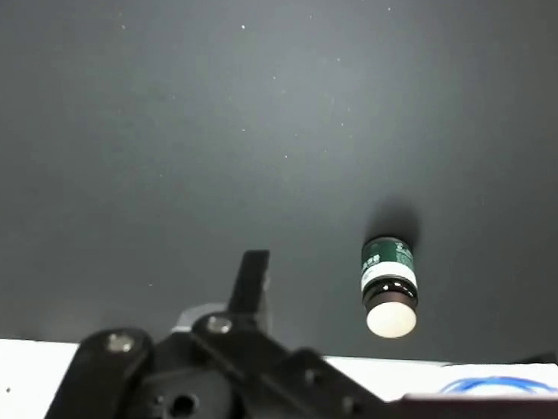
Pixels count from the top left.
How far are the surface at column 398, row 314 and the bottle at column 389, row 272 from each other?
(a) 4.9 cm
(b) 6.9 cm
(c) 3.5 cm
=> (a) 4.9 cm
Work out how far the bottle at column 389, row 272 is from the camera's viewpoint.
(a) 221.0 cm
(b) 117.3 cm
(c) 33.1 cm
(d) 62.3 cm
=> (d) 62.3 cm
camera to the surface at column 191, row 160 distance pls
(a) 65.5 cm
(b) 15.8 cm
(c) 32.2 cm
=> (a) 65.5 cm
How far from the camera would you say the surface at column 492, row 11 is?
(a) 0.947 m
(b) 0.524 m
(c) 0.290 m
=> (b) 0.524 m
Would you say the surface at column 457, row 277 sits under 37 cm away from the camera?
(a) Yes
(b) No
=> (b) No
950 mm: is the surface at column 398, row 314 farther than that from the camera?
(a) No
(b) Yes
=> (a) No
